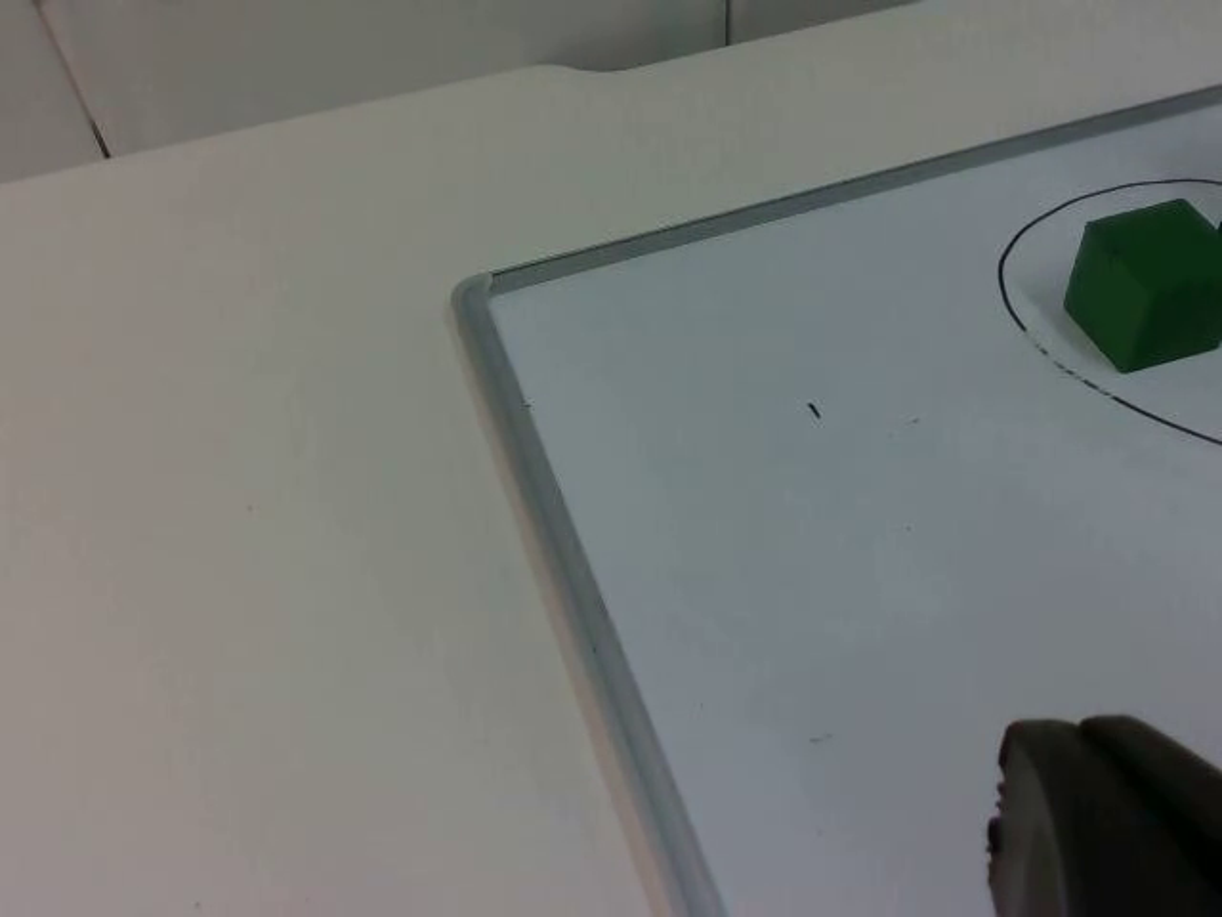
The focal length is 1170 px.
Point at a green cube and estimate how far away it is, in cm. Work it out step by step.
Position in the image: (1146, 287)
Edge pixels: (1142, 207), (1142, 369)
Size in pixels = 369 - 207 = 162 px
Actual size ≈ 7.1 cm
Depth = focal length * actual size / size in pixels = 1170 * 7.1 / 162 = 51.3 cm
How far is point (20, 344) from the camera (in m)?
0.587
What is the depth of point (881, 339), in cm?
55.1
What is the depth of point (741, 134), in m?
0.675
